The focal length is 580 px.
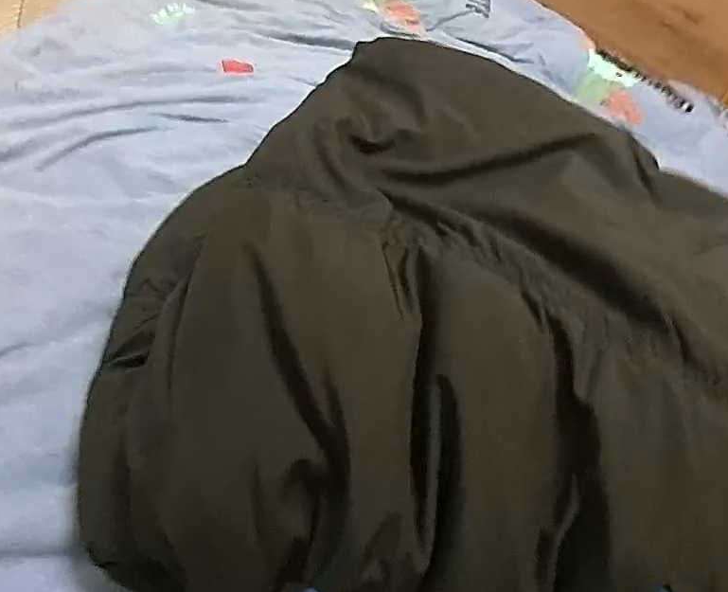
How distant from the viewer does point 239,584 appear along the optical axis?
6.21 inches

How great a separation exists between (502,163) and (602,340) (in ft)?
0.337

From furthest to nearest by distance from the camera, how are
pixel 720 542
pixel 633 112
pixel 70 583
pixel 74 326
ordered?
pixel 633 112, pixel 74 326, pixel 70 583, pixel 720 542

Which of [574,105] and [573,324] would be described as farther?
[574,105]

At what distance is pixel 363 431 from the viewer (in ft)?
0.523

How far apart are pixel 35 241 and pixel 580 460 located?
36.2 centimetres

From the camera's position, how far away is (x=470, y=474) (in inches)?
6.31

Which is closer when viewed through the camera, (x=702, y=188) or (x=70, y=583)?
(x=70, y=583)

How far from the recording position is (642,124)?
47.25 inches

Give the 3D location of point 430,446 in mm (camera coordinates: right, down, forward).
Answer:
(19, 44, 165)

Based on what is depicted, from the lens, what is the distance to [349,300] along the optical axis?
183 millimetres

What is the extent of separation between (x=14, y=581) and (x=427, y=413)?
0.189 metres

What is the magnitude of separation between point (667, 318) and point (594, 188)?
0.084 m

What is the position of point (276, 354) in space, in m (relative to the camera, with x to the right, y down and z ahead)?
(-0.026, 0.017, 0.172)

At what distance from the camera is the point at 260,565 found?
0.156 m

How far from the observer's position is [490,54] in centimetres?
114.3

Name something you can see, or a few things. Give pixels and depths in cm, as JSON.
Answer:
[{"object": "puffy black padded jacket", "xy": [497, 386], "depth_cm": 17.3}]

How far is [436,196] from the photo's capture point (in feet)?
0.789
